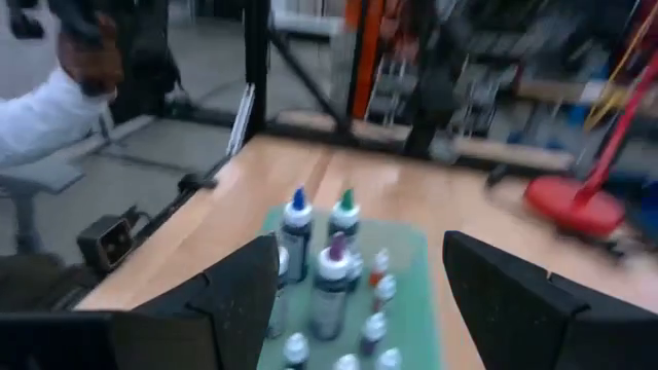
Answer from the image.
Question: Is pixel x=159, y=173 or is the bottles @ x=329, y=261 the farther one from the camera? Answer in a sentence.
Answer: The farther one is pixel x=159, y=173.

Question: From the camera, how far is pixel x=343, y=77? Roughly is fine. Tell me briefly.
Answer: Estimated at 2.6 m.

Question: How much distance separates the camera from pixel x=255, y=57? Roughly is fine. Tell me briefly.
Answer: Close to 0.6 m.

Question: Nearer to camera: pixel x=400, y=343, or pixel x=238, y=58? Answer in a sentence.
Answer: The nearer one is pixel x=400, y=343.

